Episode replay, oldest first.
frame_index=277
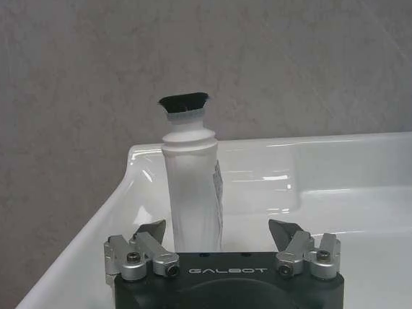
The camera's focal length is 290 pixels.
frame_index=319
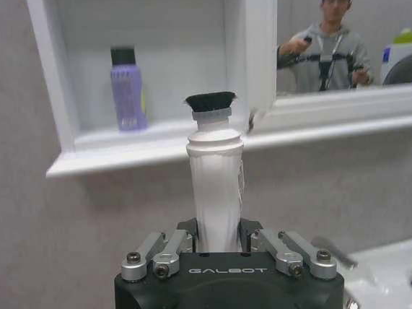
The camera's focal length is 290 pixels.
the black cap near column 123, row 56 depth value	39 cm.
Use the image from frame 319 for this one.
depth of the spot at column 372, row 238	68 cm.
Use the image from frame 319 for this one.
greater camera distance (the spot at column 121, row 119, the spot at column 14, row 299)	The spot at column 14, row 299.
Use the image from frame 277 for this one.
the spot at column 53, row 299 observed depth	18 cm.
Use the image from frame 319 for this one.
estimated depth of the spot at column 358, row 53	51 cm.
